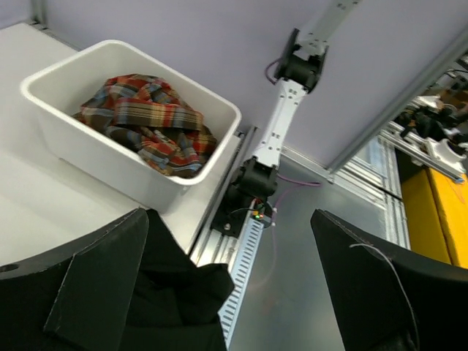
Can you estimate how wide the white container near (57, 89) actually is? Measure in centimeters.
It's about 35 cm across.
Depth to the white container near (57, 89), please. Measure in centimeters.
Roughly 54 cm.
